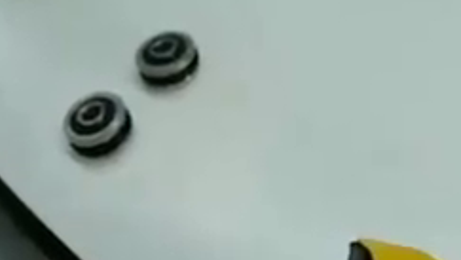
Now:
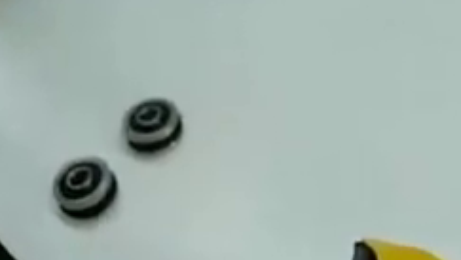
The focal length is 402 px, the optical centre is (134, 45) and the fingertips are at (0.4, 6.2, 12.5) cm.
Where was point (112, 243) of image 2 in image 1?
[126, 185]
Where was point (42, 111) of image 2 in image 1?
[48, 62]
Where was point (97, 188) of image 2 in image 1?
[110, 124]
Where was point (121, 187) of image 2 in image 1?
[135, 123]
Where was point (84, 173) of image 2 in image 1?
[96, 109]
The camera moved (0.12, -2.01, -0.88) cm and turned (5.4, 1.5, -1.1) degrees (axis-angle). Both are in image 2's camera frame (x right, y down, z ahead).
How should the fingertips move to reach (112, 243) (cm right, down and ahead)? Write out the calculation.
In image 1: (126, 185)
Lens distortion: too large to triangulate
Depth: about 22.6 cm
Right of the camera: about -1.3 cm
Down from the camera: about 12.2 cm
Offset = (right, down, depth) - fingertips = (-1.3, 12.2, 22.6) - (0.4, 6.2, 12.5) = (-1.7, 6.0, 10.1) cm
Between the fingers? no
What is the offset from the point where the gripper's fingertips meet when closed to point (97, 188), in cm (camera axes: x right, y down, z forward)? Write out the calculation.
In image 1: (110, 124)
Lens distortion: too large to triangulate
Depth: about 24.3 cm
Right of the camera: about -2.3 cm
Down from the camera: about 9.1 cm
Offset = (right, down, depth) - fingertips = (-2.3, 9.1, 24.3) - (0.4, 6.2, 12.5) = (-2.7, 2.9, 11.8) cm
Between the fingers? no
